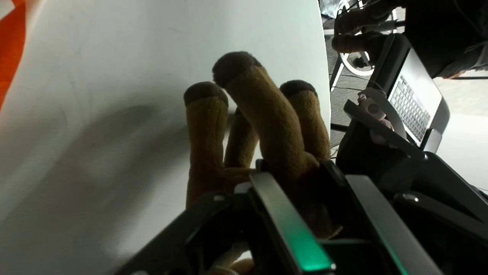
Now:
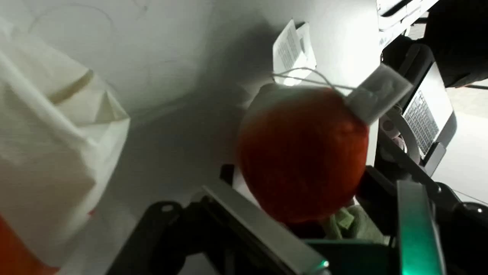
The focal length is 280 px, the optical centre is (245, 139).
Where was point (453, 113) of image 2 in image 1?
[442, 99]
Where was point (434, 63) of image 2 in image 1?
[411, 50]
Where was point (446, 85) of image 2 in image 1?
[432, 76]
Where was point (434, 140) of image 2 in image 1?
[427, 127]
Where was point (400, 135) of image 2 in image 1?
[386, 117]
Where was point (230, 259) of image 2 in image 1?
on the gripper
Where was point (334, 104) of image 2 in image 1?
out of view
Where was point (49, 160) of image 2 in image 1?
out of view
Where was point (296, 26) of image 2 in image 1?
out of view
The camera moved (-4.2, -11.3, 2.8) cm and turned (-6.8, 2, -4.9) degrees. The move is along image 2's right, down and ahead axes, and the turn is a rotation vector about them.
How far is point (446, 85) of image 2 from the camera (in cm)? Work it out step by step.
Match in image 1: (432, 76)
Lens distortion: small
With the camera's turn undone = (432, 76) rotated by (6.8, -2, 4.9) degrees = (430, 58)
Disparity in y = 58 - 85 = -27 px
Pixels from centre = 58 - 139 = -81 px
Depth = (focal length * move down - pixels from centre * move ahead) / disparity = (280 * (-11.3) - (-81) * 2.8) / (-27) = (-3164 - (-226.8)) / (-27) = -2937.2 / (-27) = 108.8 cm
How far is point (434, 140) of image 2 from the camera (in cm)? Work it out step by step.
Match in image 1: (427, 127)
Lens distortion: small
With the camera's turn undone = (427, 127) rotated by (6.8, -2, 4.9) degrees = (417, 109)
Disparity in y = 109 - 140 = -31 px
Pixels from centre = 109 - 139 = -30 px
Depth = (focal length * move down - pixels from centre * move ahead) / disparity = (280 * (-11.3) - (-30) * 2.8) / (-31) = (-3164 - (-84)) / (-31) = -3080 / (-31) = 99.4 cm
